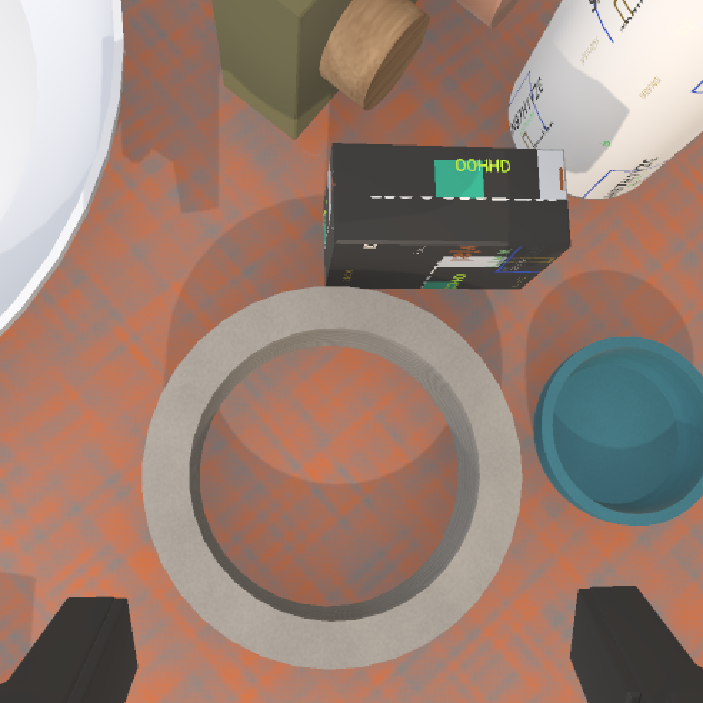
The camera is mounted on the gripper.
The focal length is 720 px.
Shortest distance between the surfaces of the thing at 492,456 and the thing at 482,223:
0.006 m
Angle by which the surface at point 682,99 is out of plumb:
0 degrees
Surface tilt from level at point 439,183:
0 degrees
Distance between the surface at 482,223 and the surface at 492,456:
0.061 m
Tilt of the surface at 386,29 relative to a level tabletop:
10 degrees
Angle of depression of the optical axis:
78 degrees
